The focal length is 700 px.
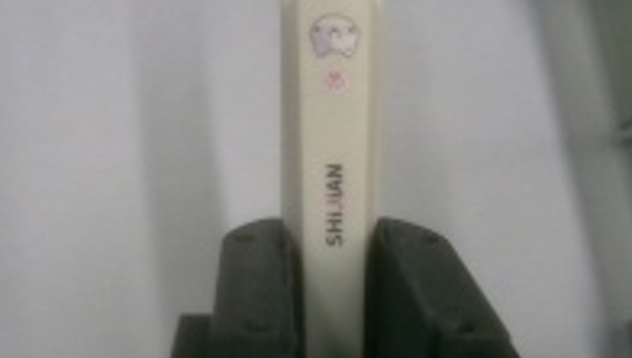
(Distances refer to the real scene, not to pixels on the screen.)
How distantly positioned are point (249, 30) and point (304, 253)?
99mm

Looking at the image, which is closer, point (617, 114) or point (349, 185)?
point (349, 185)

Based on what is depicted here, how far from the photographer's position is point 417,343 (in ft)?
0.249

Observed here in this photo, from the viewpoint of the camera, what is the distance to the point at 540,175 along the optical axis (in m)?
0.179

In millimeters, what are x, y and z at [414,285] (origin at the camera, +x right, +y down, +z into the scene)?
(11, 12, 80)

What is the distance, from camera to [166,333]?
0.492ft

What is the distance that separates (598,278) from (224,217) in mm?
93

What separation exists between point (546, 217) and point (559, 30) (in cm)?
5.1

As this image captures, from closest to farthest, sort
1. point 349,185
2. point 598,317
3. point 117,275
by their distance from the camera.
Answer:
1. point 349,185
2. point 117,275
3. point 598,317

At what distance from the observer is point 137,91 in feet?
0.534

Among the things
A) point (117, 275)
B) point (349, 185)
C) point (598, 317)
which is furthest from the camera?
point (598, 317)

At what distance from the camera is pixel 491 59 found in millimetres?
185

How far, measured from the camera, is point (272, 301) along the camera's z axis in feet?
0.257

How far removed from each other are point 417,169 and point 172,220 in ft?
0.197

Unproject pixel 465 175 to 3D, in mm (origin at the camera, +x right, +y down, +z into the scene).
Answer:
(36, -1, 175)

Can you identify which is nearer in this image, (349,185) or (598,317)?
(349,185)

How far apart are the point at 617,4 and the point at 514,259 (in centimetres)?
6.7

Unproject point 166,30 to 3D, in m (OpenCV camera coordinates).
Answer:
(-0.036, -0.035, 0.168)

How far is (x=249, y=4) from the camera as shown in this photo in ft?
0.572

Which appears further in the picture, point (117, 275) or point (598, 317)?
point (598, 317)

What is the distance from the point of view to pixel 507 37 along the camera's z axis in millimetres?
188

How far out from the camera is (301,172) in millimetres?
84
